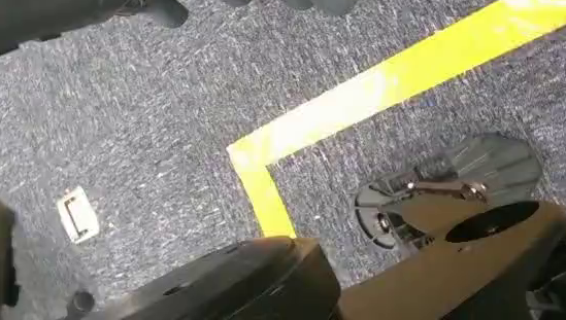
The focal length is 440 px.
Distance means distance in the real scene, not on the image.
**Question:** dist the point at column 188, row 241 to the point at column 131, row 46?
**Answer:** ~0.42 metres

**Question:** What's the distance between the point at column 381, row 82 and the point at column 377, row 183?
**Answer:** ~0.15 metres

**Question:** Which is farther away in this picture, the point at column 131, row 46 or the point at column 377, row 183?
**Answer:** the point at column 131, row 46

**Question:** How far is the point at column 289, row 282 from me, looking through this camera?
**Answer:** ~0.12 metres

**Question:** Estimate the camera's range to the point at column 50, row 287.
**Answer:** ~1.10 metres

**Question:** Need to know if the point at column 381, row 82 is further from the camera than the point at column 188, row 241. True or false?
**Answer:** false

